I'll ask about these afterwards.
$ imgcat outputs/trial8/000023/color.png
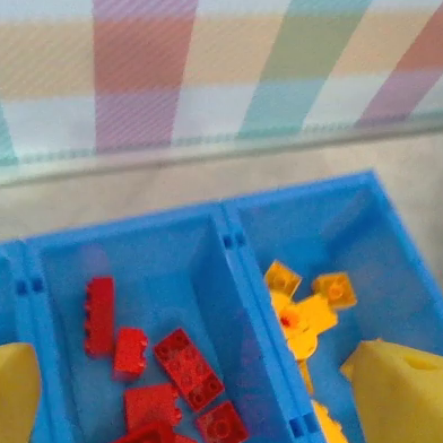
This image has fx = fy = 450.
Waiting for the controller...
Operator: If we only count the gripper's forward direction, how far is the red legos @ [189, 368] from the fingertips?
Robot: 0.209 metres along the approach axis.
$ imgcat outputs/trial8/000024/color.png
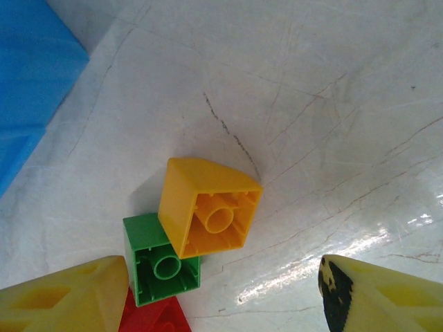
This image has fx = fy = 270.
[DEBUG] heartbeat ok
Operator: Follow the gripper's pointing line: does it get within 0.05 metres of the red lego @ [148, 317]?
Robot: no
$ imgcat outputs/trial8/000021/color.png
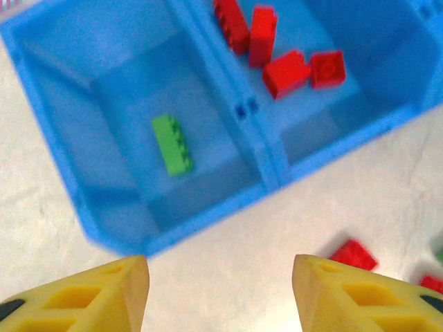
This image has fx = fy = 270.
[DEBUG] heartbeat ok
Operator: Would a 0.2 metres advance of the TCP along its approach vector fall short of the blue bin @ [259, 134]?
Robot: no
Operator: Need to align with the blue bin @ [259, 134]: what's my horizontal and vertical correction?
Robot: Move 0.030 metres right and 0.006 metres up to align with the blue bin @ [259, 134].
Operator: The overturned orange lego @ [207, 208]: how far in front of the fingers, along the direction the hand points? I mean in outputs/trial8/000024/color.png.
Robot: Looks like 0.021 metres.
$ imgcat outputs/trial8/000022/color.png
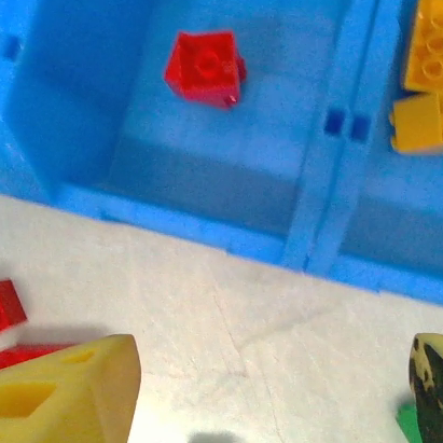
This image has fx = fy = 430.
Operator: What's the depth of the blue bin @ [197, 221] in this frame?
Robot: Around 0.226 metres.
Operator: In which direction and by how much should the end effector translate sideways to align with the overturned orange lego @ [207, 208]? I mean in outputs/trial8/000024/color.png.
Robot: Something like 0.006 metres left.
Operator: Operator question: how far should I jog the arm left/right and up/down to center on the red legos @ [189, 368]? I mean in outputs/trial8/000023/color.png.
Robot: Slide 0.002 metres left and 0.224 metres down.
